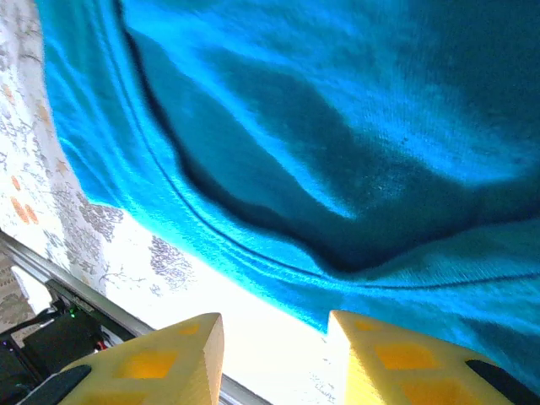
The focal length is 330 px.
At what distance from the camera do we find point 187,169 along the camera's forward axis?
0.127m

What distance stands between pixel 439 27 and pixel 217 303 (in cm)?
19.3

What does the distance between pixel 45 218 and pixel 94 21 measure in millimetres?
315

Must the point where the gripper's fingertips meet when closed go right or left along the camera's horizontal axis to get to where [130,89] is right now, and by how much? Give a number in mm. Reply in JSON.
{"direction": "left", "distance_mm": 55}

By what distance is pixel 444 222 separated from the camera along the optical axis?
9.2 cm

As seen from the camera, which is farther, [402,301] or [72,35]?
[72,35]

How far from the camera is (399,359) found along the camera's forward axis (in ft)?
0.231

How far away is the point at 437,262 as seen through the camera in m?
0.092

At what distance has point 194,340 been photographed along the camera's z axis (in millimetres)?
73

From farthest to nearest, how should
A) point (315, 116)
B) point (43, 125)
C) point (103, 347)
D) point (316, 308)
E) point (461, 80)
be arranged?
point (103, 347) > point (43, 125) > point (316, 308) > point (315, 116) > point (461, 80)

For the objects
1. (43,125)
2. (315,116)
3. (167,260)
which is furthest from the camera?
(43,125)

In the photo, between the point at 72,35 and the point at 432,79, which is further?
the point at 72,35

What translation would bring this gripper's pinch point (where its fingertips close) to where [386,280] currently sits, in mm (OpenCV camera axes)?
(34, -11, 8)

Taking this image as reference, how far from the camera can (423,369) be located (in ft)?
0.206

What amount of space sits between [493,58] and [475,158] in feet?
0.074

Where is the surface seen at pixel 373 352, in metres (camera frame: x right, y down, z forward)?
(0.021, 0.031, 0.068)

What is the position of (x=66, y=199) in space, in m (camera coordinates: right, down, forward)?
(-0.189, -0.002, 0.300)

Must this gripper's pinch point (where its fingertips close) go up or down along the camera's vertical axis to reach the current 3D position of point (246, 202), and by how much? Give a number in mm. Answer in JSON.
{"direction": "up", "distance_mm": 35}

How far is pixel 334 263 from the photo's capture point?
11.5 centimetres

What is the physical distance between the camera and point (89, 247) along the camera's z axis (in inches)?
12.48

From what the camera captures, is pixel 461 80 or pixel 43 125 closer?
pixel 461 80

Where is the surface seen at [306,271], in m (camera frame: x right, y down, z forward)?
(0.012, 0.025, 0.118)

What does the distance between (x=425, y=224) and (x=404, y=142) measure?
26 millimetres

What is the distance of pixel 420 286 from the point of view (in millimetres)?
96

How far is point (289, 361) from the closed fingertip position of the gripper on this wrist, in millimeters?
118

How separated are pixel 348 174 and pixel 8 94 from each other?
317 mm

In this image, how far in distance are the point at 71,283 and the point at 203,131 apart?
0.389 meters
